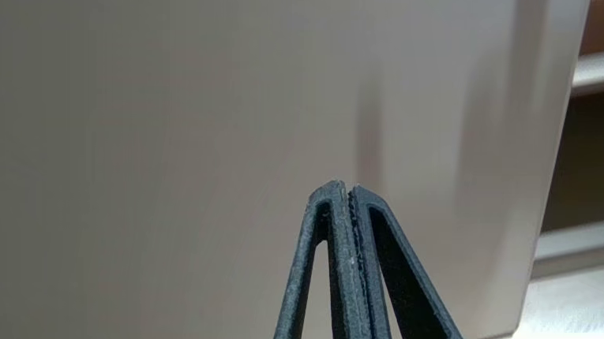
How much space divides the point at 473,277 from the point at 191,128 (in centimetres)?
46.4

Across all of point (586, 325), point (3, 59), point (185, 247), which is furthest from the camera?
point (586, 325)

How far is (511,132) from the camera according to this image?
59.7 centimetres

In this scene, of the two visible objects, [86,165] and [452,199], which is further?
[452,199]

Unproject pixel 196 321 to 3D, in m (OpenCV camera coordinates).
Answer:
(-0.147, 0.210, 0.690)

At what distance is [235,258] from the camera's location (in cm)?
63.4

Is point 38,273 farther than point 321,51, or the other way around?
point 38,273

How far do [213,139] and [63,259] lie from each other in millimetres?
239

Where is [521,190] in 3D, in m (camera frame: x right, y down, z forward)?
(0.278, 0.028, 0.654)

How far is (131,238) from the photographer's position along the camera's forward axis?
1.933 feet

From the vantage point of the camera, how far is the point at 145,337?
69.1 cm

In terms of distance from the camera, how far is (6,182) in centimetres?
52.2

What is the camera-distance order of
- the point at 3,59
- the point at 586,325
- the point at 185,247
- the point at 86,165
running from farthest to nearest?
1. the point at 586,325
2. the point at 185,247
3. the point at 86,165
4. the point at 3,59

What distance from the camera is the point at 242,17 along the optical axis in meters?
0.47

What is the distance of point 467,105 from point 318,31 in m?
0.19

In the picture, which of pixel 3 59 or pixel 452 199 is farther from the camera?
pixel 452 199

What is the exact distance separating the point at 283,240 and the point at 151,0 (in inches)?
12.19

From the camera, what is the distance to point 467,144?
59.5 cm

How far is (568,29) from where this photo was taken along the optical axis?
1.752ft

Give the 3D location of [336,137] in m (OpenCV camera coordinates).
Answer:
(0.036, -0.033, 0.559)

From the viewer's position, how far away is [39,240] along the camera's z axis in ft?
1.87

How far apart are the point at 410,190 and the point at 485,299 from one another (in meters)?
0.28

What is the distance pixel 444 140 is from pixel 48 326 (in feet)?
1.81
